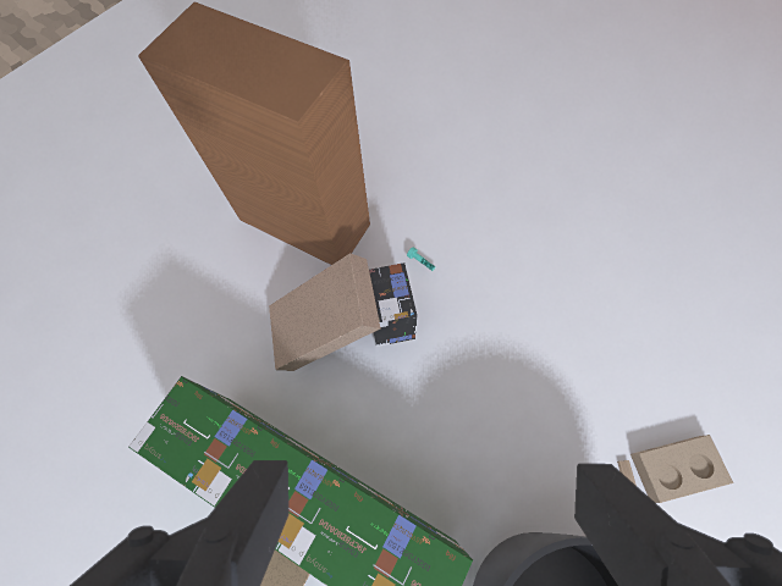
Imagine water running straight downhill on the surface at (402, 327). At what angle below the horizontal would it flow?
90 degrees
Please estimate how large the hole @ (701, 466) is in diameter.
1.8 cm
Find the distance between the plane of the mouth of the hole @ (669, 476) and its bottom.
0.5 cm
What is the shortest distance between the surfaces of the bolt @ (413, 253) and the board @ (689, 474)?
22.7 cm
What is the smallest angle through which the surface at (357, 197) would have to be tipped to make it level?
90 degrees
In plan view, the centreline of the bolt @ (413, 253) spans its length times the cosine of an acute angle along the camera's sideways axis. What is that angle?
41 degrees
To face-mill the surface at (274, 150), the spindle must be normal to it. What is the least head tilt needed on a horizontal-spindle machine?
0 degrees
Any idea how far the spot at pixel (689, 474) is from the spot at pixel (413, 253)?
28.8 cm
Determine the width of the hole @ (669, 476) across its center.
1.8 cm
